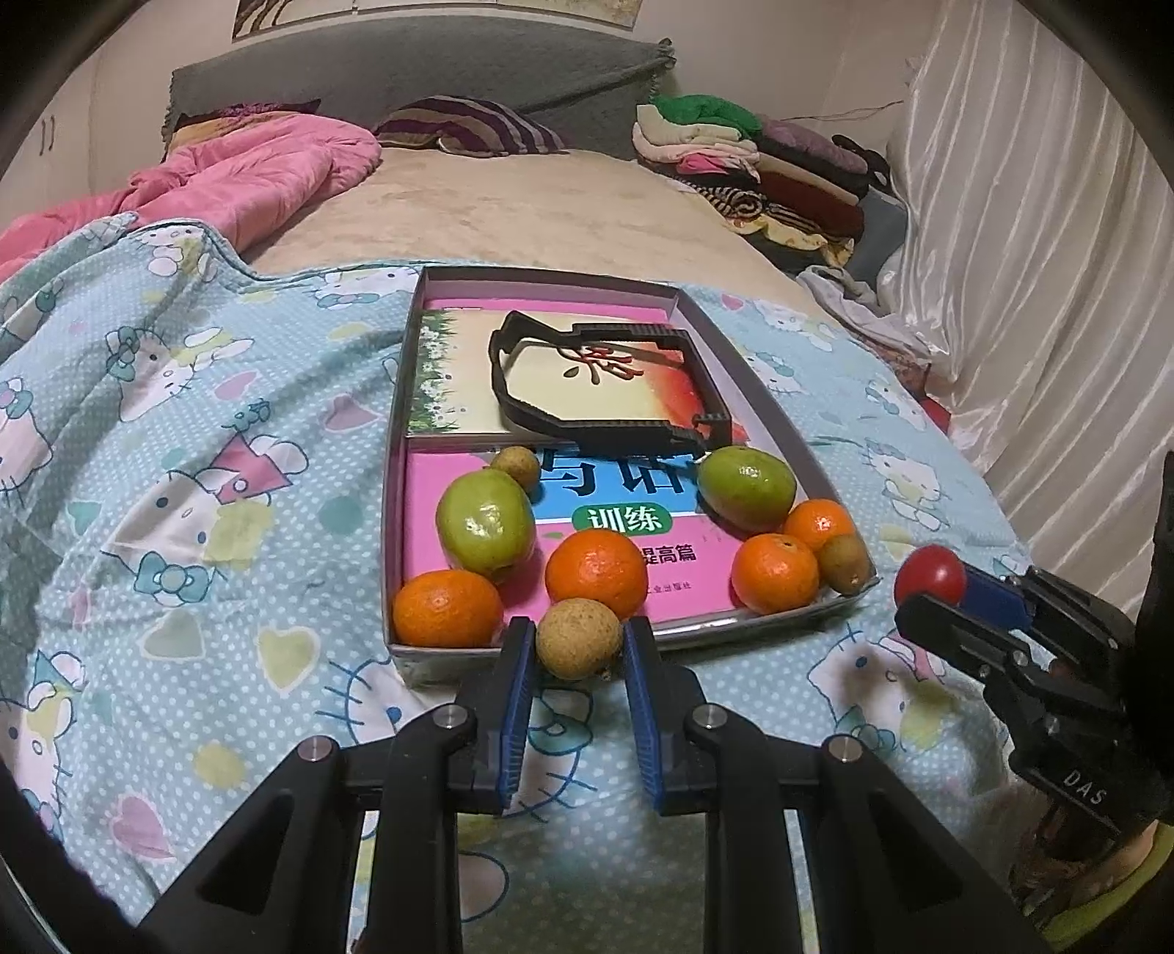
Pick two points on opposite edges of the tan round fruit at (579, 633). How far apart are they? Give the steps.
Real span ~ 2.2 cm
Endpoints: (579, 598), (579, 679)
Span in pixels = 679 - 598 = 81 px
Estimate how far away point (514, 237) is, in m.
0.468
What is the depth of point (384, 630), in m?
0.130
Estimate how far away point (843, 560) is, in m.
0.172
